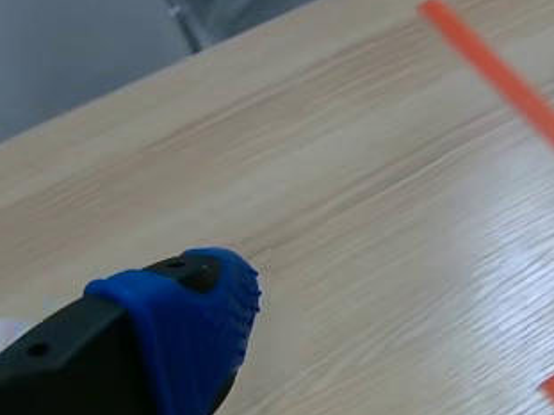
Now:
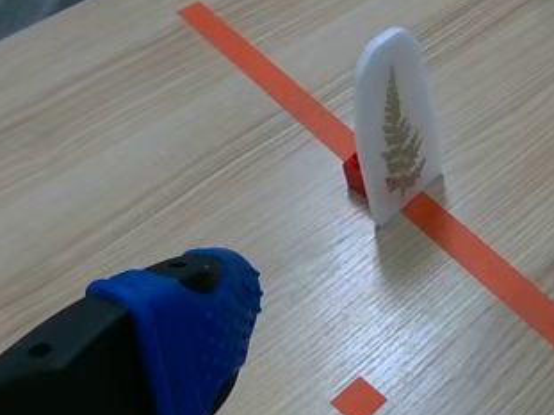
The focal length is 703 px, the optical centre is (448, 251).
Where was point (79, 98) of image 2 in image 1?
[321, 81]
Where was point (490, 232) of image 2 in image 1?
out of view
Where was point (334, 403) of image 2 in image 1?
[540, 388]
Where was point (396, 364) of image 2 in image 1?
out of view
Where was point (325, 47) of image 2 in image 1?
[550, 46]
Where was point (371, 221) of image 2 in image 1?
out of view
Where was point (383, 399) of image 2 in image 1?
out of view
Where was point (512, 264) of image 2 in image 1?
out of view
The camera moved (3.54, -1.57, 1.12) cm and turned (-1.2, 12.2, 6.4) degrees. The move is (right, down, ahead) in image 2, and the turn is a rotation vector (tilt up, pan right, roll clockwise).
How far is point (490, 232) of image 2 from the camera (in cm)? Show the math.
Match in image 1: out of view, so can't triangulate
Depth ≈ 40.4 cm
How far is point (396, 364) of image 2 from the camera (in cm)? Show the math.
Match in image 1: out of view, so can't triangulate
Depth ≈ 36.2 cm
